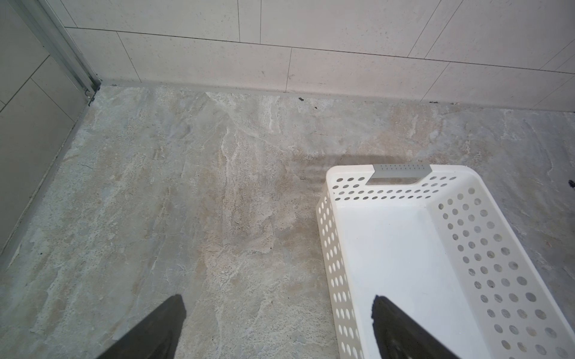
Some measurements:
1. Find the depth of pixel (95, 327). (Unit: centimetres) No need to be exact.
Approx. 21 cm.
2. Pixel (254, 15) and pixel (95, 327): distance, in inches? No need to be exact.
Approx. 17 in.
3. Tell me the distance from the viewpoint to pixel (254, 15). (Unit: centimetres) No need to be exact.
Approx. 33 cm.
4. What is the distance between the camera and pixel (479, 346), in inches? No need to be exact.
Approx. 10 in.
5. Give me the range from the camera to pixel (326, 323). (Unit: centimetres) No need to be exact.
Approx. 23 cm.
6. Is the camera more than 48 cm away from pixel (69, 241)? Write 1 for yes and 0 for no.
0
